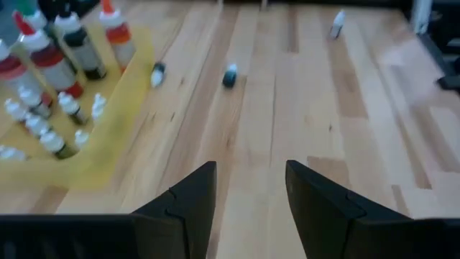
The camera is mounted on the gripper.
To tow the red-capped food coloring bottle at 47,56 closer to the centre of the photo, which side of it should the rope be tied to, right or left?
A: right
B: left

A

Which half of the picture (right or left) would you mask so that the red-capped food coloring bottle at 47,56 disappears?
A: left
B: right

A

